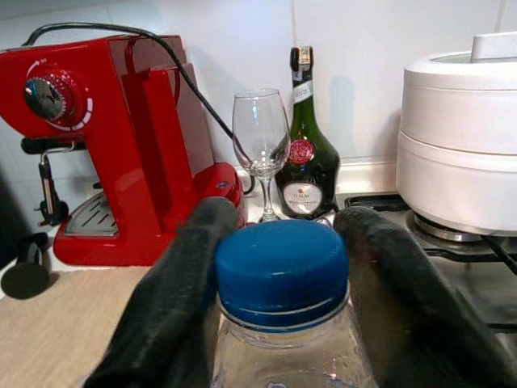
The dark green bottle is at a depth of 17.8 inches.
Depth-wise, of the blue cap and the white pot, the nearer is the blue cap.
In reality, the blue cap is 1.1 inches wide.
